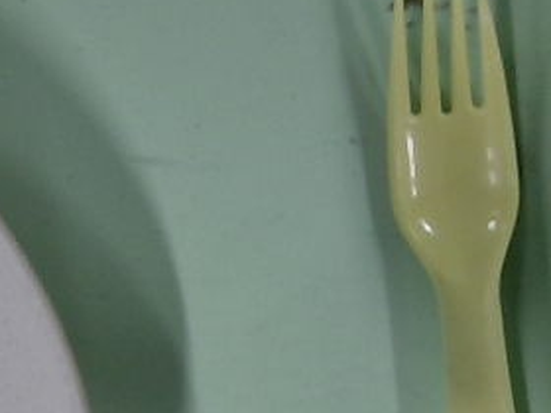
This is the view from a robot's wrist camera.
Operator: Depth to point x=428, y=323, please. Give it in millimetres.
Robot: approximately 190 mm
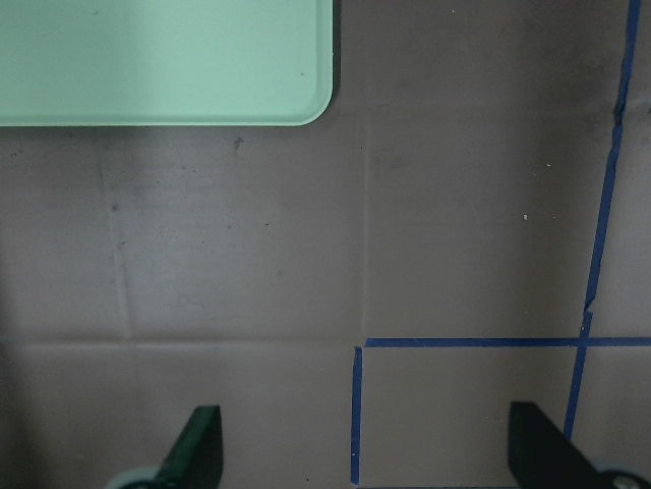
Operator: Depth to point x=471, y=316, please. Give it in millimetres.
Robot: approximately 493 mm
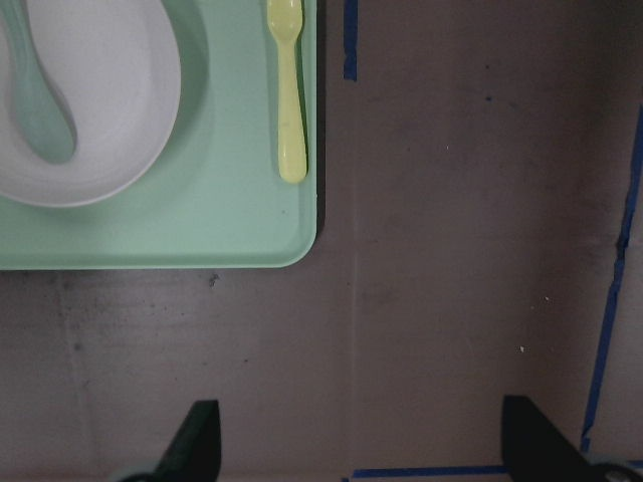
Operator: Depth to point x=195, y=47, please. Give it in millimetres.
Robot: approximately 345 mm
